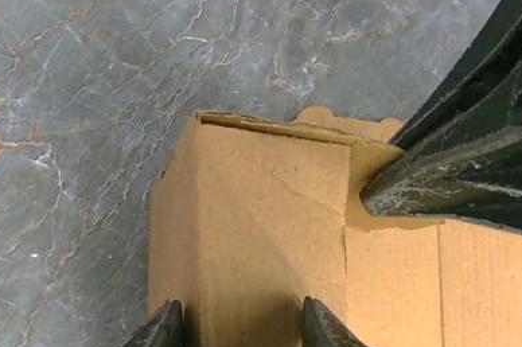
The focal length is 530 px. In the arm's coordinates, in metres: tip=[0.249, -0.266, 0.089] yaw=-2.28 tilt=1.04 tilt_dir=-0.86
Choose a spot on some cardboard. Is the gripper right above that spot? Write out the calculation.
Cardboard: pixel (263, 226)
Going straight down, the gripper lands at: (240, 316)
Gap right in the image ≈ 0.005 m
Gap up in the image ≈ 0.024 m
Image right, in the arm's axes = (cos(yaw), sin(yaw)) = (cos(-2.28), sin(-2.28)) = (-0.651, -0.759)
Image up, in the arm's axes = (-sin(yaw), cos(yaw)) = (0.759, -0.651)
Move = gap right × image right + gap up × image up = 0.005 × (-0.651, -0.759) + 0.024 × (0.759, -0.651) = (0.015, -0.019) m
Goal = tip + move = (0.249, -0.266) + (0.015, -0.019) = (0.264, -0.285) m
Distance to move = √(0.015² + (-0.019)²) = 0.024 m
Lined up (within 0.02 m)? 0.024 ≥ 0.02, so no
